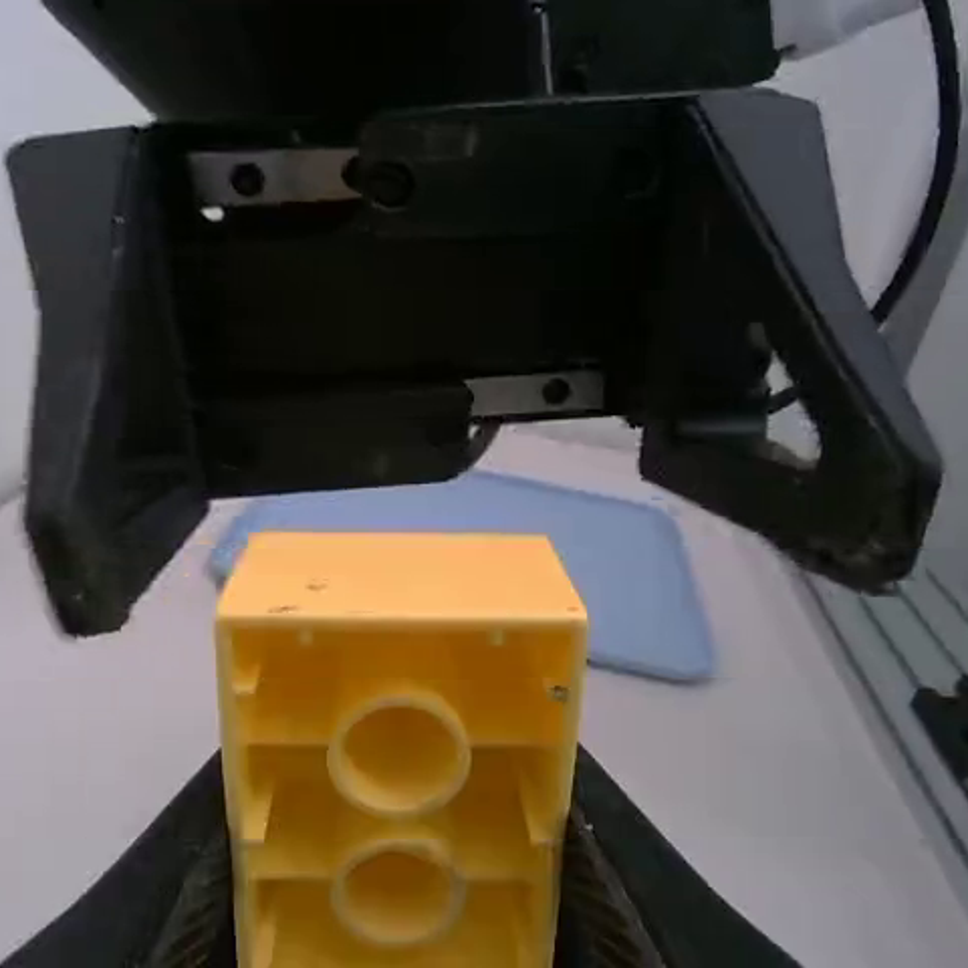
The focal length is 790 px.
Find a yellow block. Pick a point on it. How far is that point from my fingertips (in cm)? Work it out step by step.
Where the fingertips would meet: at (398, 777), depth ~ 9.5 cm
Yellow block: at (404, 577), depth ~ 8.1 cm
Forward = object depth - fingertip depth = 8.1 - 9.5 = -1.4 cm
Right of the fingertips ~ 0.1 cm
Down from the fingertips ~ -2.6 cm
Total distance = sqrt(forward**2 + right**2 + down**2) = sqrt((-1.4)**2 + 0.1**2 + (-2.6)**2) = 3.0 cm
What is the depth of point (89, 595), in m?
0.07
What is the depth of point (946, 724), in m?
0.49
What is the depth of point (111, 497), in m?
0.08
